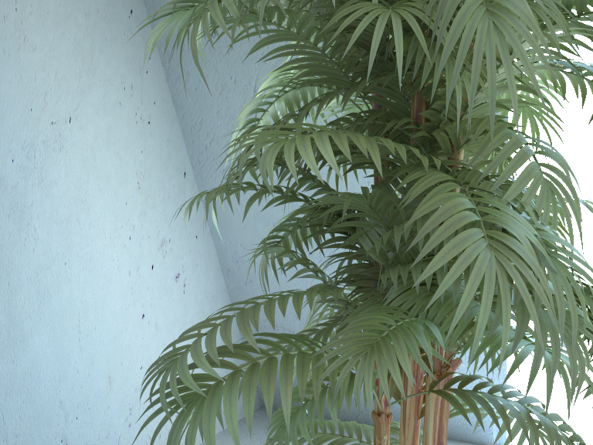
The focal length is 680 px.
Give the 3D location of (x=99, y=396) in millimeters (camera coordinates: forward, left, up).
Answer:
(2085, 597, -527)

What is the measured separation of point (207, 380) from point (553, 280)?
17.3 inches

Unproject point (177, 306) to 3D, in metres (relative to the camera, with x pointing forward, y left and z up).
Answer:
(2.50, 0.43, -0.30)

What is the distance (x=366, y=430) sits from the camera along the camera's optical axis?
1.27 meters

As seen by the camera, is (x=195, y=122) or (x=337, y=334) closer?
(x=337, y=334)

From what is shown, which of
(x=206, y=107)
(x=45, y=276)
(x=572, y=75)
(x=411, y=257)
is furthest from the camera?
(x=206, y=107)

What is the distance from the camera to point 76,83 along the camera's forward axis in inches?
74.4

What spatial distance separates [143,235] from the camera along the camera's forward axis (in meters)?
2.25

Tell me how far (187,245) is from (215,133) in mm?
437

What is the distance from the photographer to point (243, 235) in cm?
265

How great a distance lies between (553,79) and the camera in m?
1.23

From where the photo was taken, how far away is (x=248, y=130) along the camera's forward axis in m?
1.17

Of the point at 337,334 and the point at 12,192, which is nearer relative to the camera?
the point at 337,334

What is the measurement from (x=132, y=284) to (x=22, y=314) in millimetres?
489

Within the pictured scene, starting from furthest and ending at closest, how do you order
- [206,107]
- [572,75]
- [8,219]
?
[206,107]
[8,219]
[572,75]

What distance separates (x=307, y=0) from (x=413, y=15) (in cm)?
15

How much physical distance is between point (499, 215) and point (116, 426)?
1.74 metres

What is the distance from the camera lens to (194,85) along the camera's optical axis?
7.56 ft

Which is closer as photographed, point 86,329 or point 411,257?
point 411,257

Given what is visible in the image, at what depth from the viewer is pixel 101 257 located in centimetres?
205

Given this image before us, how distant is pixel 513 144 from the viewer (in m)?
0.88

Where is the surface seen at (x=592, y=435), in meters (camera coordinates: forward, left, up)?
(3.01, -1.28, -0.92)

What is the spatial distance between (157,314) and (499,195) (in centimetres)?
173
